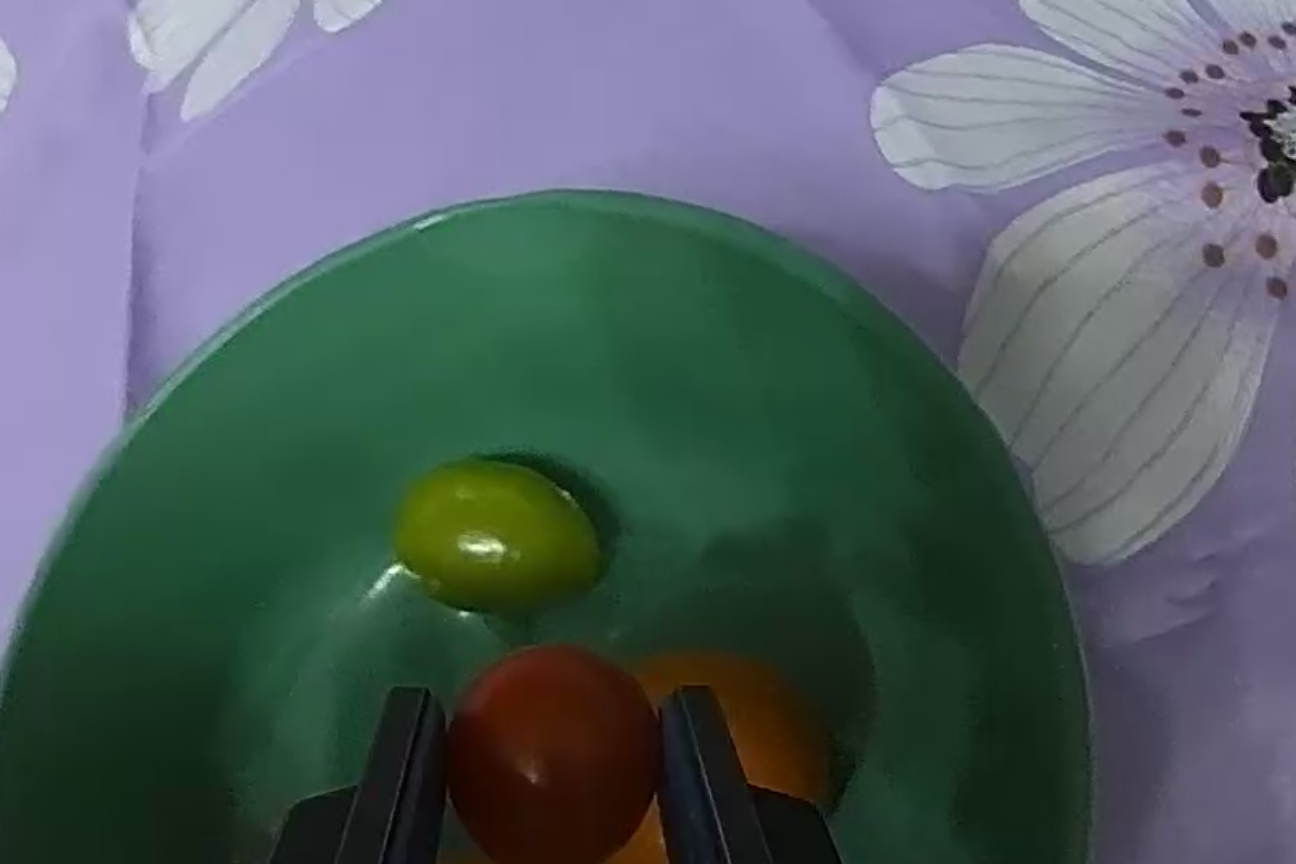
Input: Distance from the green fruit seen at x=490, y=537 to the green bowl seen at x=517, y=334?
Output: roughly 0.04 metres
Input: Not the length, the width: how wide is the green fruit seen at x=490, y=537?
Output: roughly 0.04 metres
